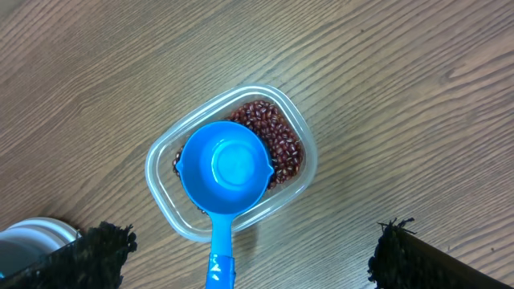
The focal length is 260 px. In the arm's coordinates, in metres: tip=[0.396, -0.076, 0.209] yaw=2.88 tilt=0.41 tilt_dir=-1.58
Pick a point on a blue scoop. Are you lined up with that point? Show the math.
Blue scoop: at (223, 168)
Going straight down, the gripper lands at: (272, 177)
Gap right in the image ≈ -0.052 m
Gap up in the image ≈ 0.004 m
Image right, in the arm's axes = (cos(yaw), sin(yaw)) = (cos(2.88), sin(2.88)) = (-0.966, 0.259)
Image up, in the arm's axes = (-sin(yaw), cos(yaw)) = (-0.259, -0.966)
Move = gap right × image right + gap up × image up = -0.052 × (-0.966, 0.259) + 0.004 × (-0.259, -0.966) = (0.049, -0.017) m
New position = tip + move = (0.396, -0.076) + (0.049, -0.017) = (0.445, -0.093) m
Distance to move = √(0.049² + (-0.017)²) = 0.052 m
Lined up (within 0.02 m)? 0.052 ≥ 0.02, so no
